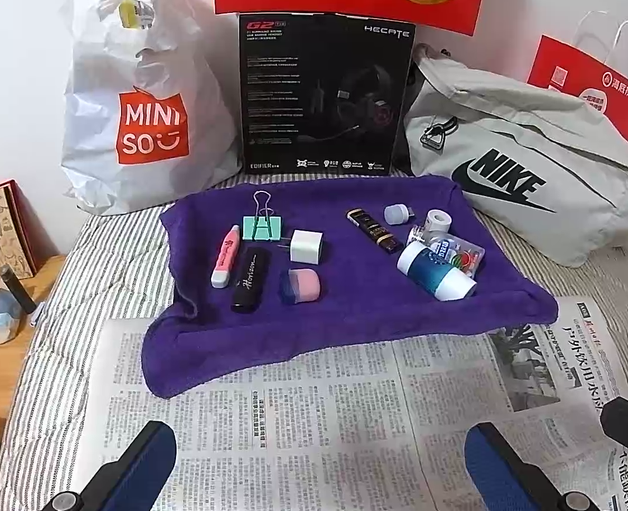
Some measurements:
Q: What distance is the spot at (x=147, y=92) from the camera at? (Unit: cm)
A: About 31.7 cm.
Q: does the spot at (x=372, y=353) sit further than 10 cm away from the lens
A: Yes.
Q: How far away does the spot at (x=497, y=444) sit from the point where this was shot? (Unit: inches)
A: About 3.3 in.
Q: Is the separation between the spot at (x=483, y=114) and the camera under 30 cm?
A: No.
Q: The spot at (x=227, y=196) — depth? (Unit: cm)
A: About 40.8 cm.
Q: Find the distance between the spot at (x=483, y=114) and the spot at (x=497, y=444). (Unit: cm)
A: About 45.1 cm.
